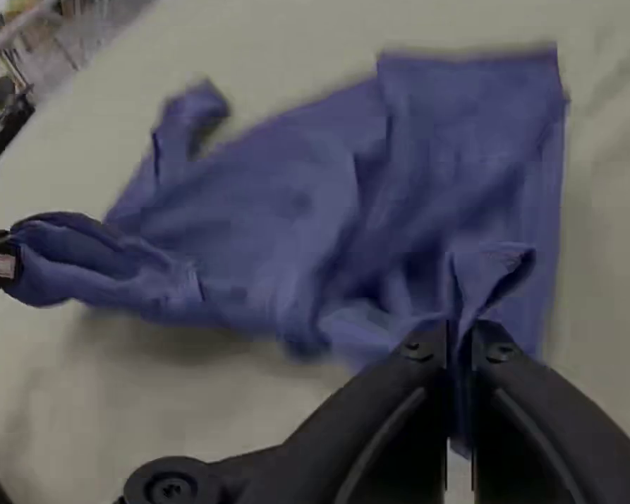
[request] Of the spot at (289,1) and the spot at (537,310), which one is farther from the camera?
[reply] The spot at (289,1)
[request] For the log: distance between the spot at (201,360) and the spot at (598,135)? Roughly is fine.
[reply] Approx. 336 mm
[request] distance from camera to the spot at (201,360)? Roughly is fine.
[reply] Approx. 283 mm
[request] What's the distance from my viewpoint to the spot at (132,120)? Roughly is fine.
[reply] Approx. 580 mm
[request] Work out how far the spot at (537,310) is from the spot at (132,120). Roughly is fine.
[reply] Approx. 604 mm
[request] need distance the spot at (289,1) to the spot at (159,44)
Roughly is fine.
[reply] Approx. 338 mm
